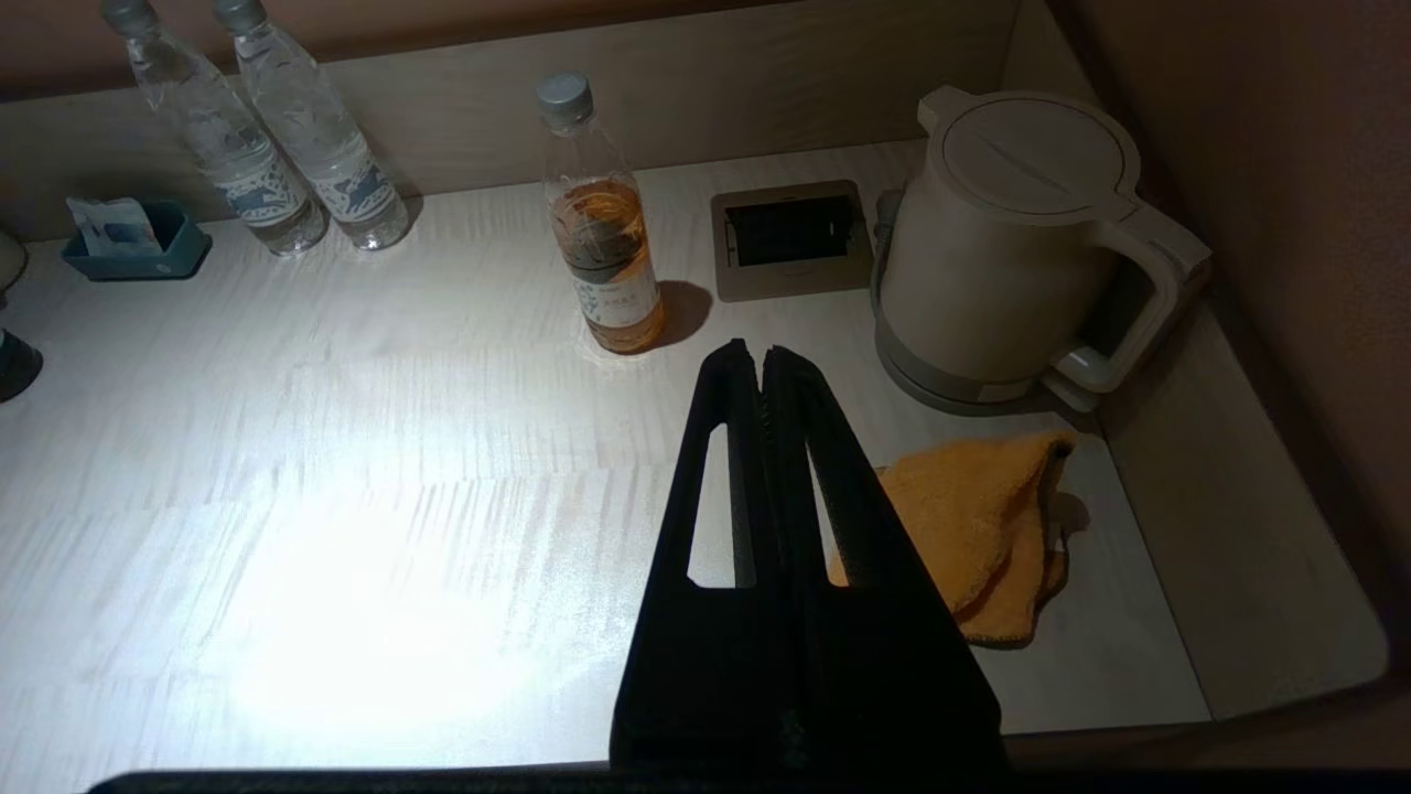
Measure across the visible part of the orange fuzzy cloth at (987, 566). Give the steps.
Physical span ≈ 12.5 cm
Edge pixels: (976, 440), (994, 644)
Span in the image = √((994 − 976)² + (644 − 440)²) = 205 px
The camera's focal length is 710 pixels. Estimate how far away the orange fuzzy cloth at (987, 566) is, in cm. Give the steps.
Depth = focal length × physical span ÷ span in the image = 710 × 12.5 ÷ 205 = 43.3 cm
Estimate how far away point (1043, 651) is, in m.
0.438
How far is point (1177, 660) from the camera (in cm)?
42.9
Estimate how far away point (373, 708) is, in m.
0.465
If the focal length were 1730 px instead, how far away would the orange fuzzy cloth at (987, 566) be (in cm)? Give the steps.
Depth = focal length × physical span ÷ span in the image = 1730 × 12.5 ÷ 205 = 105.5 cm
